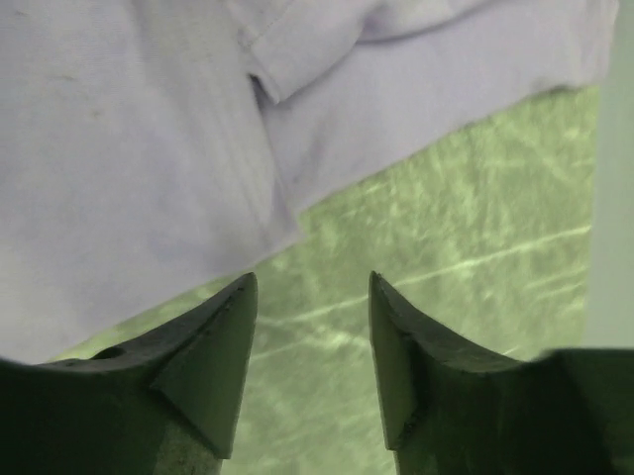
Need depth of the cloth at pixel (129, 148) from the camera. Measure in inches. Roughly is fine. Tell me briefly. 7 in from the camera.
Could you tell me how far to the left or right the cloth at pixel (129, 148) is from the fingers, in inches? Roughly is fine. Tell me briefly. Best guess: 3 in to the left.
